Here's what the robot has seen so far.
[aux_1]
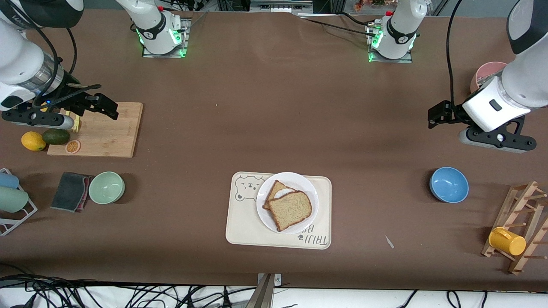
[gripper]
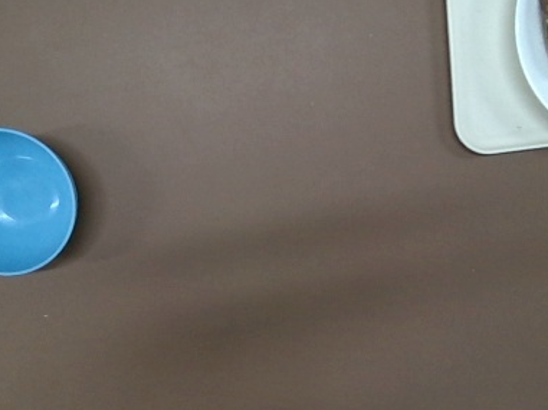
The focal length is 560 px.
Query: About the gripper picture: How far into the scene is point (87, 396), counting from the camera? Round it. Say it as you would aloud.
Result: Twenty-two inches.
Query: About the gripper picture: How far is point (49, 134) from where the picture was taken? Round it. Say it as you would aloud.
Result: Twenty-one inches.
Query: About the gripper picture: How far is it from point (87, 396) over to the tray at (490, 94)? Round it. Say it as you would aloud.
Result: Twenty inches.
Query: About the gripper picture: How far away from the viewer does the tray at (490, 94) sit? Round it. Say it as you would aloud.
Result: Twenty-two inches.
